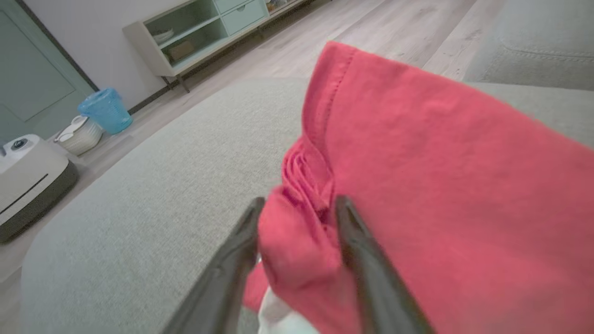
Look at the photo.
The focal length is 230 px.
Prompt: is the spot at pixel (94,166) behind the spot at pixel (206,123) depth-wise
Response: yes

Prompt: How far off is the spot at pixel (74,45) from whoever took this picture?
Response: 1.39 meters

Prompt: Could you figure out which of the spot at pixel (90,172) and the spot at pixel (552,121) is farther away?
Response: the spot at pixel (90,172)

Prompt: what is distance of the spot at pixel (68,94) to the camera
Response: 1.50 meters

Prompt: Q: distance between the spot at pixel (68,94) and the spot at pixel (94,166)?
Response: 0.62 meters

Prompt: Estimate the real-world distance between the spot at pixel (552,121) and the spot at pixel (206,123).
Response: 0.37 meters

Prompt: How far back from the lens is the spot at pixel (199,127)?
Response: 0.33 meters

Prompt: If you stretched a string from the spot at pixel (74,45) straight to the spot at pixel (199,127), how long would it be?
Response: 1.87 meters

